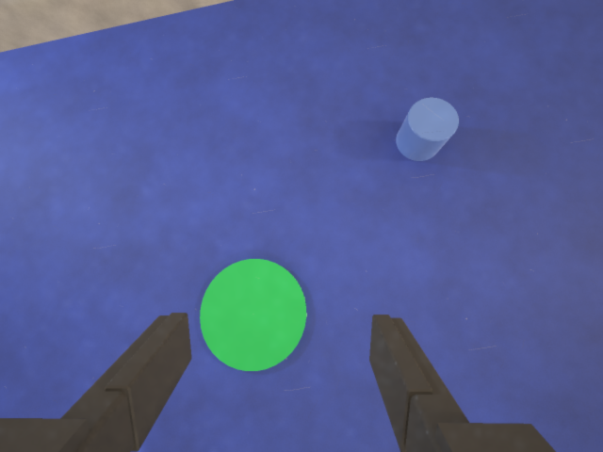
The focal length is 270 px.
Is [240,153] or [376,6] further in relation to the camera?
[376,6]

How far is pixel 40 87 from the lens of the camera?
31.8 centimetres

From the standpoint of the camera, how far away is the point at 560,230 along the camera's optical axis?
0.250 metres

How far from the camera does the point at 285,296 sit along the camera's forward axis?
0.246m

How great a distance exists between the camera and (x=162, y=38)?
0.326m

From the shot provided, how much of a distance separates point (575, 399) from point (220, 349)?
29.2 cm

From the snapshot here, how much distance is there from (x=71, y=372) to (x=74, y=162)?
20.8 centimetres

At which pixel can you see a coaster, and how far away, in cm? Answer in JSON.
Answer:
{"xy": [252, 314], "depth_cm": 24.3}

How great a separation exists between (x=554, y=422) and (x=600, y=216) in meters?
0.184

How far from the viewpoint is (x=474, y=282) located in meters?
0.244

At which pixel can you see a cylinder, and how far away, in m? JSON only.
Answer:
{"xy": [427, 128], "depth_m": 0.238}

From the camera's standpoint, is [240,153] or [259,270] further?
[240,153]

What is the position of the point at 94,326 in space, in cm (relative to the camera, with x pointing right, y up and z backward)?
(-19.1, -9.3, -25.2)

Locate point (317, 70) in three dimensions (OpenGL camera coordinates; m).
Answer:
(0.018, 0.173, -0.304)

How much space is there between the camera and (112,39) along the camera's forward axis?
32.9 centimetres

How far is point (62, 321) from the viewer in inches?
10.03

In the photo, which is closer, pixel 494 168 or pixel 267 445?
pixel 267 445

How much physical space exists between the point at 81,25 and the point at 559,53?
0.682m

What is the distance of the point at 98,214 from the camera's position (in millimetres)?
278
